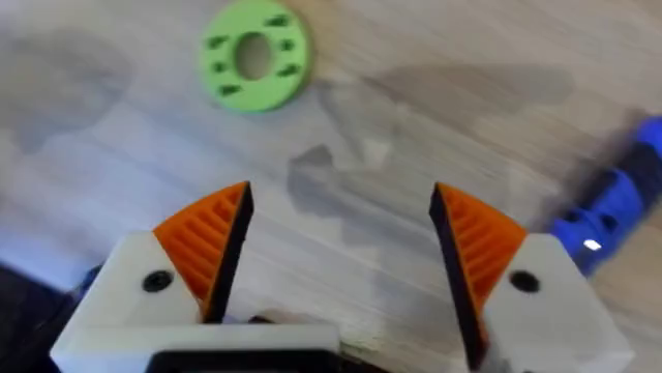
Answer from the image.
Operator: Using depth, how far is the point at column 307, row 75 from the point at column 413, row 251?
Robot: ~187 millimeters
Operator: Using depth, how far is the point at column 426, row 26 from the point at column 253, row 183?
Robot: ~202 millimeters
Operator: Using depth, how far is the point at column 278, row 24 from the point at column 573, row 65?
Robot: ~239 millimeters
